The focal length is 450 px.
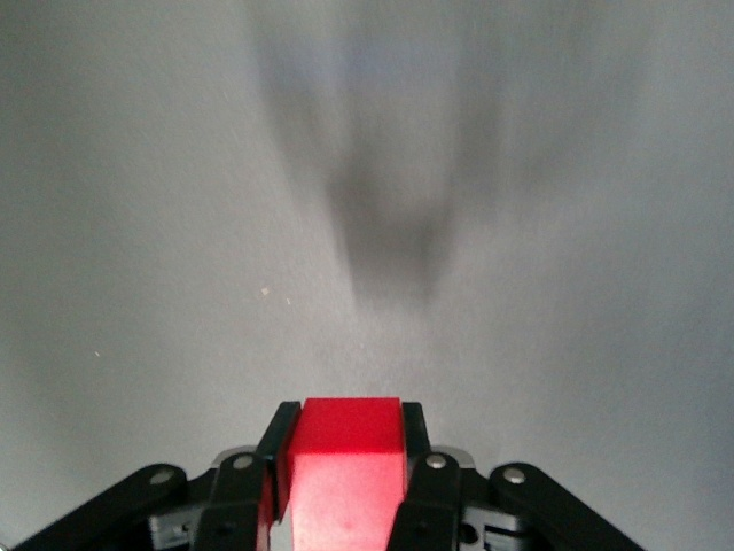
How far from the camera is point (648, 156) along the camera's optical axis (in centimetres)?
17.0

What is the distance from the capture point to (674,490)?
0.845 ft

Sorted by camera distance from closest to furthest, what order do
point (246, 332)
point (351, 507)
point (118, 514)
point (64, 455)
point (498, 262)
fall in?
point (118, 514), point (351, 507), point (498, 262), point (246, 332), point (64, 455)

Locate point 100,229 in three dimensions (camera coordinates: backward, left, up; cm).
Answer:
(-19.6, 12.0, 2.1)

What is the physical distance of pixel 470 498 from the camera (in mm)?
107

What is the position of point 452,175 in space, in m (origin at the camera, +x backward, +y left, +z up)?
(-0.178, -0.033, 0.041)

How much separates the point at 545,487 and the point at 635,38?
149 millimetres

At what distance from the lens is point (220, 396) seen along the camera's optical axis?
0.24 meters

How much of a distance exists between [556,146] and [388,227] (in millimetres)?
73

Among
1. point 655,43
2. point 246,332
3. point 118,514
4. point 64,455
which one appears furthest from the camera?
point 64,455

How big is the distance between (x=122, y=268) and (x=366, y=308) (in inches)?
4.54

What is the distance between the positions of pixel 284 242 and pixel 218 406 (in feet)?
0.36

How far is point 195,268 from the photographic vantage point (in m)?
0.20

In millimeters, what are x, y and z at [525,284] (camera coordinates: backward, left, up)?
(-201, -71, -3)

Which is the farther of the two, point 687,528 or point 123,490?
point 687,528

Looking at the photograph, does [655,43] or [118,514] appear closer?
[118,514]

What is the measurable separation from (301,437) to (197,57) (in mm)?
139

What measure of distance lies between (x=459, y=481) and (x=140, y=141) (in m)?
0.17

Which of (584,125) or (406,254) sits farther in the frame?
(406,254)

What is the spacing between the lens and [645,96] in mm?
160

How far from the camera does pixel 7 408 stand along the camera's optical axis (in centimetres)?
25.2

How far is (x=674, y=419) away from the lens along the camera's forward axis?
0.764 feet

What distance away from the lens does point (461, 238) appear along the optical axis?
0.19 metres
